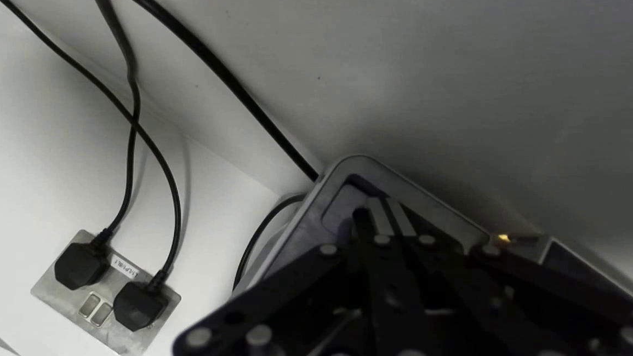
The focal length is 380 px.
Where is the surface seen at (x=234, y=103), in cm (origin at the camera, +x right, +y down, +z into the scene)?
(-5.9, -5.3, 26.8)

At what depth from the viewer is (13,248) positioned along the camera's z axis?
1.424 feet

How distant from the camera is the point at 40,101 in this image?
47.4 cm

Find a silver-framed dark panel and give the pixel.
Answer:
(583,276)

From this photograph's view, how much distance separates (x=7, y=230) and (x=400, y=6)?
52.1cm

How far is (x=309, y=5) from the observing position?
0.436 feet

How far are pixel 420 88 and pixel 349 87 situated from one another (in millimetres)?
36

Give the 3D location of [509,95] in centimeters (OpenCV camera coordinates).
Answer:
(5.9, -2.6, 11.7)

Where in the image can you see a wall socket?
(105, 298)

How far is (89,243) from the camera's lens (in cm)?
43.3

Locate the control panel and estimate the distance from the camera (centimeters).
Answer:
(342, 210), 16.7 centimeters

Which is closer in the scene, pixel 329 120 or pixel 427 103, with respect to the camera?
pixel 427 103

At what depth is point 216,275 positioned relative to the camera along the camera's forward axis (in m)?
0.456

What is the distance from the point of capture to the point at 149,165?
0.471 meters

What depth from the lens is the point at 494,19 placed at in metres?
0.098

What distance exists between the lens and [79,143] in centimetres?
46.8

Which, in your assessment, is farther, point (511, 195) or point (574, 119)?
point (511, 195)

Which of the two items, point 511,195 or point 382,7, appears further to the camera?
point 511,195

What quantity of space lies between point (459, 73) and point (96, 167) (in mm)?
471

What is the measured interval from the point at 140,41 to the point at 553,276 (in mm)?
285
